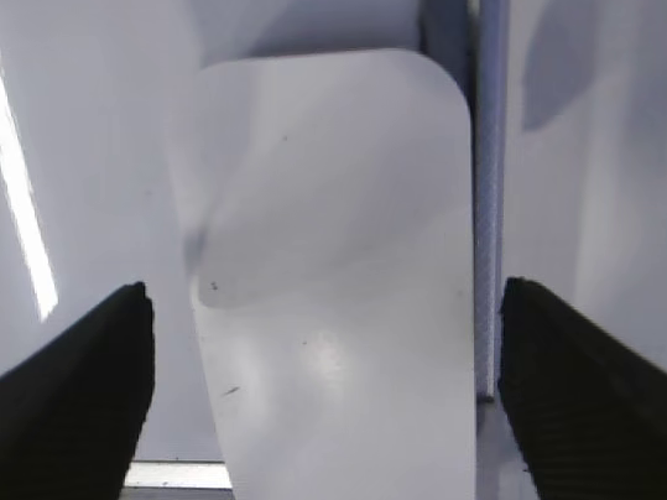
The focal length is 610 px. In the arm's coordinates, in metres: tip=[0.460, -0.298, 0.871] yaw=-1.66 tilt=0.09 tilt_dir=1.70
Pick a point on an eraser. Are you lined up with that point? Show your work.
Eraser: at (332, 276)
Going straight down, the gripper lands at: (327, 289)
Gap right in the image ≈ 0.001 m
Gap up in the image ≈ 0.003 m
Image right, in the arm's axes = (cos(yaw), sin(yaw)) = (cos(-1.66), sin(-1.66)) = (-0.089, -0.996)
Image up, in the arm's axes = (-sin(yaw), cos(yaw)) = (0.996, -0.089)
Move = gap right × image right + gap up × image up = 0.001 × (-0.089, -0.996) + 0.003 × (0.996, -0.089) = (0.003, -0.001) m
New position = tip + move = (0.460, -0.298) + (0.003, -0.001) = (0.463, -0.299) m
Distance to move = √(0.003² + (-0.001)²) = 0.003 m
Lined up (within 0.02 m)? 0.003 < 0.02, so yes
